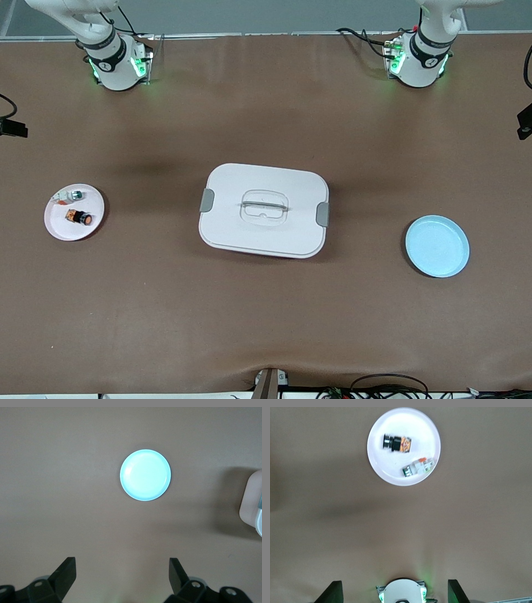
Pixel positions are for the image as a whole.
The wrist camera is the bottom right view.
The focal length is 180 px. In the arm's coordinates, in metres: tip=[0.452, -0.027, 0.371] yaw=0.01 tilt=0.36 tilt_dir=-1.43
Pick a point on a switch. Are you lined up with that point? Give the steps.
Switch: at (397, 443)
Going straight down, the gripper lands at: (394, 479)
Gap right in the image: about 0.009 m
Gap up in the image: about 0.093 m
Image right, in the arm's axes = (cos(yaw), sin(yaw)) = (cos(0.01), sin(0.01)) = (1.000, 0.010)
Image up, in the arm's axes = (-sin(yaw), cos(yaw)) = (-0.010, 1.000)
Move = gap right * image right + gap up * image up = 0.009 * (1.000, 0.010) + 0.093 * (-0.010, 1.000) = (0.008, 0.093) m
New position = tip + move = (0.452, -0.027) + (0.008, 0.093) = (0.460, 0.066) m
Distance to move = sqrt(0.008^2 + 0.093^2) = 0.093 m
Lined up (within 0.02 m)? 0.093 >= 0.02, so no
